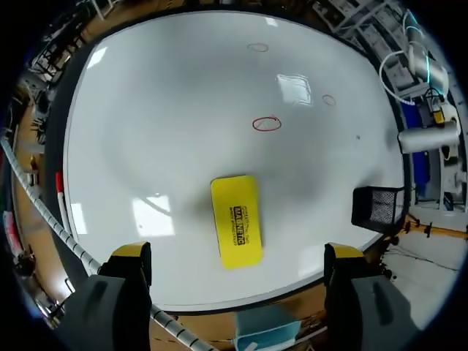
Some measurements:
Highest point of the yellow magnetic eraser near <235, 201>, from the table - 28 millimeters
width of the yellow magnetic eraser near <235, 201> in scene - 49 millimeters
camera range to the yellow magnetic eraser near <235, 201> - 163 millimeters
